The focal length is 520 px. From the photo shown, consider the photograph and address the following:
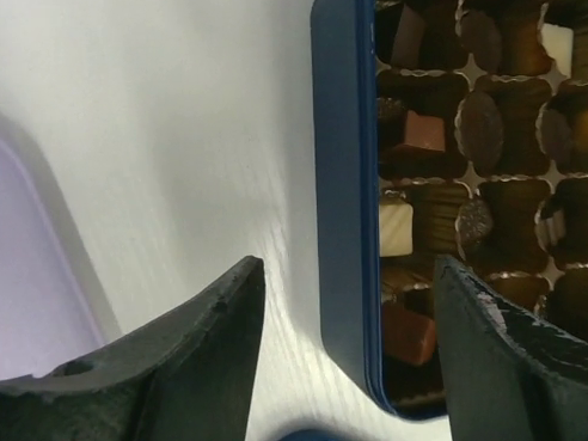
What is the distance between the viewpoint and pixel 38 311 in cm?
20.9

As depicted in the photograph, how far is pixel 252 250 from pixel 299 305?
3.4cm

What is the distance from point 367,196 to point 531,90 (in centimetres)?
9.7

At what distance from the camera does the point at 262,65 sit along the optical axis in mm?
223

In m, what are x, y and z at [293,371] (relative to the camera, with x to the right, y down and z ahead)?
(0.000, 0.069, 0.240)

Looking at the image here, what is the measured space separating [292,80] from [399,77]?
0.168 ft

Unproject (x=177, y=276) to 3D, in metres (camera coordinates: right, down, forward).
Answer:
(-0.047, 0.023, 0.222)

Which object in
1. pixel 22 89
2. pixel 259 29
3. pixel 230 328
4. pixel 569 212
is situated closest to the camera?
pixel 230 328

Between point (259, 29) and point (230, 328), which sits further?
point (259, 29)

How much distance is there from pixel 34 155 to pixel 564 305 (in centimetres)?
24.5

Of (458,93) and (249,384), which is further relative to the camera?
(458,93)

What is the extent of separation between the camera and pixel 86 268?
21.2cm

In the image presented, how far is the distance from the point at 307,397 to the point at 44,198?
14.0 cm

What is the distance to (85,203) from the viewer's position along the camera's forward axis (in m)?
0.21

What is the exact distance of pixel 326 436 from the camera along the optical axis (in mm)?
245

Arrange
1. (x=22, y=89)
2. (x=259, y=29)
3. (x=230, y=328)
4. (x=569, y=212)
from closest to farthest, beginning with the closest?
(x=230, y=328)
(x=22, y=89)
(x=259, y=29)
(x=569, y=212)

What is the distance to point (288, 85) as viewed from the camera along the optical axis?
0.745ft

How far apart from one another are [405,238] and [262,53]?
10.2 cm

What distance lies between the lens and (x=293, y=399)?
242 millimetres

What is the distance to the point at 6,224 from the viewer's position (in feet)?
0.66

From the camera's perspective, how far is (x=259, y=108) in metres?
0.22

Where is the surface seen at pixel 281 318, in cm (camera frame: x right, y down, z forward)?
(-0.5, 4.4, 23.7)
